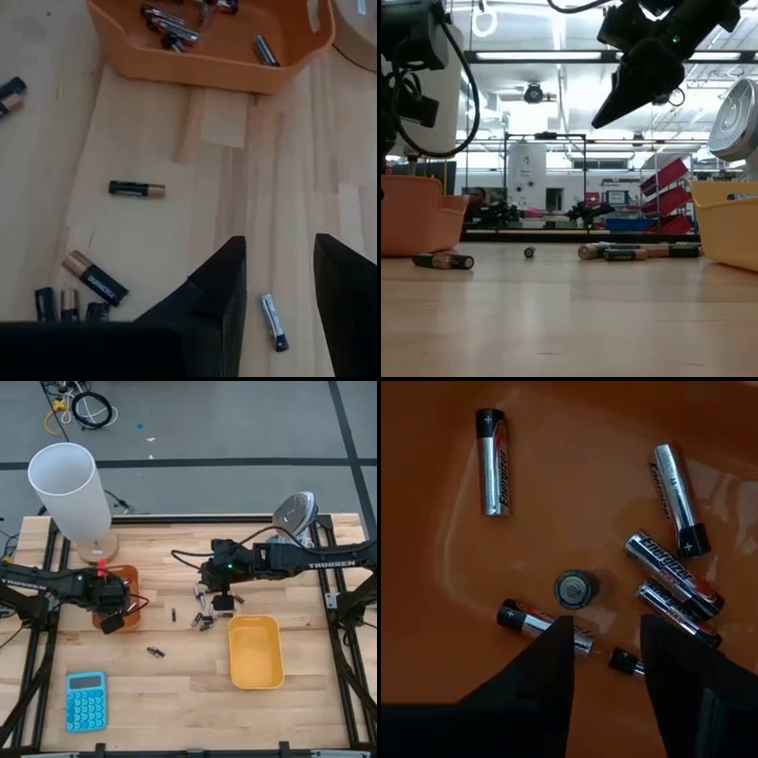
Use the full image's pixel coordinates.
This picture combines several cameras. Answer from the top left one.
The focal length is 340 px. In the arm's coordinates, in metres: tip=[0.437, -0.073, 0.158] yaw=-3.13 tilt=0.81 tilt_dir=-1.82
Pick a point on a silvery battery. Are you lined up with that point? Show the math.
Silvery battery: at (270, 321)
Spot straight below the gripper: (195, 300)
Offset right in the picture ≈ 0.058 m
Offset up in the picture ≈ -0.014 m
Picture right, in the arm's axes = (cos(yaw), sin(yaw)) = (cos(-3.13), sin(-3.13)) = (-1.000, -0.012)
Picture up, in the arm's axes = (-sin(yaw), cos(yaw)) = (0.012, -1.000)
Move = offset right × picture right + offset up × picture up = 0.058 × (-1.000, -0.012) + (-0.014) × (0.012, -1.000) = (-0.058, 0.013) m
New position = tip + move = (0.437, -0.073) + (-0.058, 0.013) = (0.379, -0.060) m
Length of the move = √((-0.058)² + 0.013²) = 0.059 m
Lined up (within 0.02 m)? 0.059 ≥ 0.02, so no
